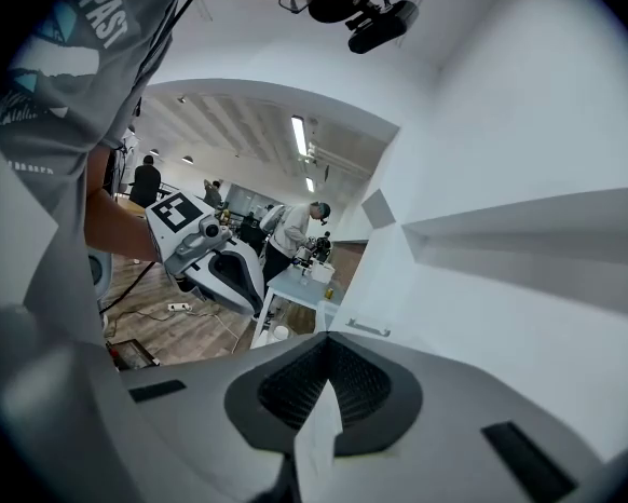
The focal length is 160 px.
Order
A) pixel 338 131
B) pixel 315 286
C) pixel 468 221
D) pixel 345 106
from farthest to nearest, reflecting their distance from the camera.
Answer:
pixel 338 131 → pixel 315 286 → pixel 345 106 → pixel 468 221

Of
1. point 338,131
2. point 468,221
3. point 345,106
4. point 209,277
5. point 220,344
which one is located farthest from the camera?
point 338,131

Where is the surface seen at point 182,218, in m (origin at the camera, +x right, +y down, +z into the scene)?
(-0.173, -0.044, 0.186)

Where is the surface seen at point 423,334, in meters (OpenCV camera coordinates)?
(0.427, 0.326, 0.518)

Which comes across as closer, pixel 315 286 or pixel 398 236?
pixel 398 236

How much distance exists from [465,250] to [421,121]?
872mm

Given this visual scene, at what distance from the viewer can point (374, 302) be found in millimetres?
781

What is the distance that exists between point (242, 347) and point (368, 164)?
10.666 ft

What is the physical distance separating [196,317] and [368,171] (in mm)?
3249

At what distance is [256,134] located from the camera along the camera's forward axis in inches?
157.43

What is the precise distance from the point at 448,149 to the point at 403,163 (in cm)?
25.8

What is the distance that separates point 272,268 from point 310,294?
623mm

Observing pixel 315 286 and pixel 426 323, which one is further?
pixel 315 286

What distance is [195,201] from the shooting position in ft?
0.68

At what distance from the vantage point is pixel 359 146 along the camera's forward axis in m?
2.50

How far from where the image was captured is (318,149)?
8.366 ft

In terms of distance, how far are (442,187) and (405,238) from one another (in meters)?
0.32

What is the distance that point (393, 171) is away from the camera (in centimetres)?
75.6

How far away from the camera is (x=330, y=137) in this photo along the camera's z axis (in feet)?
8.69

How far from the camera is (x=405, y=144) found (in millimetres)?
748

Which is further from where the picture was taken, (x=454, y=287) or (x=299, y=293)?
(x=299, y=293)

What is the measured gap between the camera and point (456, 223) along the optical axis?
44.2 centimetres

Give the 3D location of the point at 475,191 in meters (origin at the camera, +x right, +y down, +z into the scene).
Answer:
(0.453, -0.178, 0.327)
